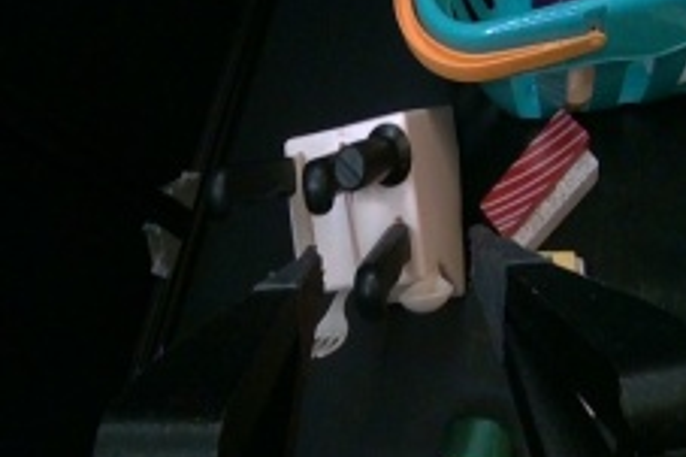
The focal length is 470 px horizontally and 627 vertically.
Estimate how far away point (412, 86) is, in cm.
40.5
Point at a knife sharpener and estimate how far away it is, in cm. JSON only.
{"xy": [388, 210], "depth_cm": 24.5}
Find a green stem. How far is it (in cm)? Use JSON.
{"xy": [485, 446], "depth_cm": 26.6}
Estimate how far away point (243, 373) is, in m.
0.082
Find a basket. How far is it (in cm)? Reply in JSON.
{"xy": [485, 65], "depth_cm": 24.4}
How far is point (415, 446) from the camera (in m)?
0.314
